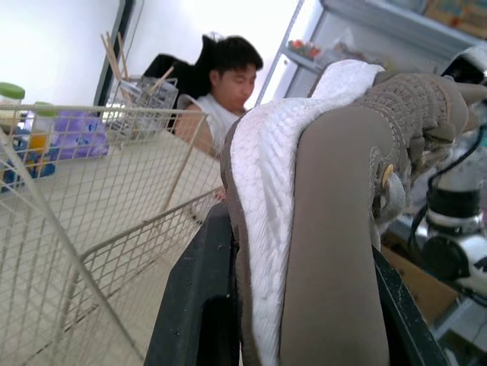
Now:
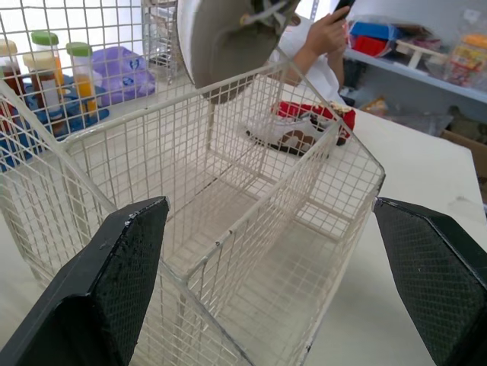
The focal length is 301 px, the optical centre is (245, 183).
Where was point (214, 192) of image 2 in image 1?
[158, 276]
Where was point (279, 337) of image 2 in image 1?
out of view
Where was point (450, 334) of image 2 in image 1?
on the gripper
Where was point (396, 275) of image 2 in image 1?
on the gripper
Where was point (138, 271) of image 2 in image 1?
on the gripper
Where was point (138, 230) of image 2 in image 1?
on the gripper
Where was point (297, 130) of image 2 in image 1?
hidden
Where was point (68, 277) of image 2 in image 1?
on the gripper
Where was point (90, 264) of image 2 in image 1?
on the gripper
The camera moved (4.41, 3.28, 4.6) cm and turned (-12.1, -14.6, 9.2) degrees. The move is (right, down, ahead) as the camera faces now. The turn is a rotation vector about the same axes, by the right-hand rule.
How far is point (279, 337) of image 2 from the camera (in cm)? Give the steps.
In image 1: out of view, so can't triangulate
Estimated depth ≈ 26.4 cm
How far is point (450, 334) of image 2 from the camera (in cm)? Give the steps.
In image 1: it moves with the camera, so can't triangulate
Estimated depth ≈ 6.4 cm
